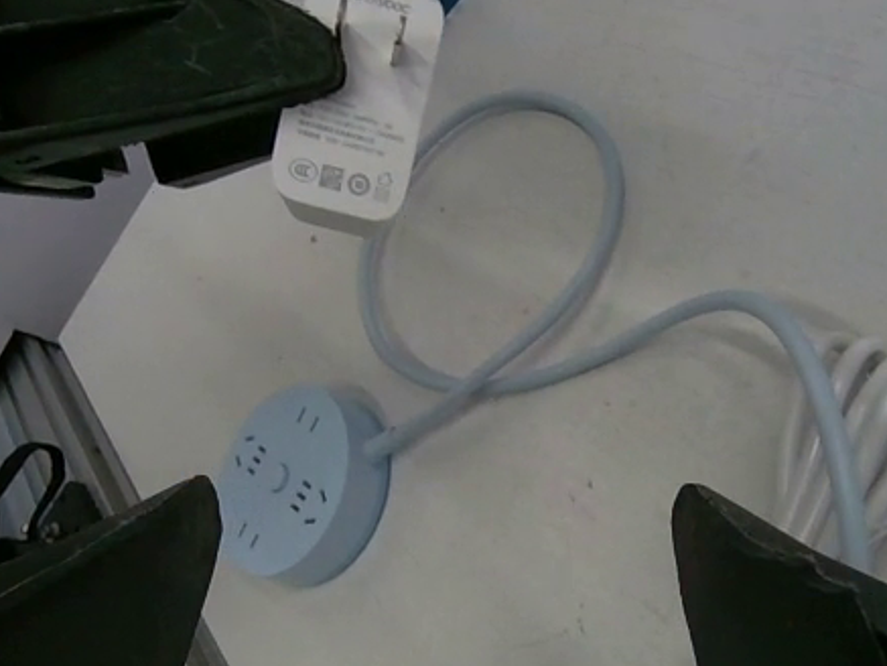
Q: distance from fingertips to the white adapter @ 344,149? [centimeters] No need to be exact. Spell it out.
A: Nine centimetres.
